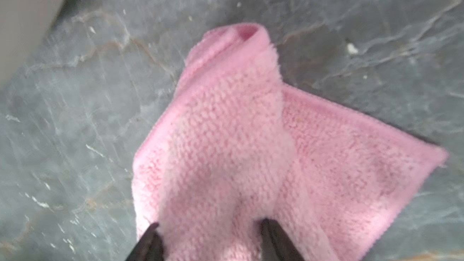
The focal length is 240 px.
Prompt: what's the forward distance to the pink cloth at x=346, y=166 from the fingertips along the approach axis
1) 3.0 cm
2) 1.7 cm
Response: 2

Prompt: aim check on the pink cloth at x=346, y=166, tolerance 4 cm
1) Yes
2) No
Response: 2

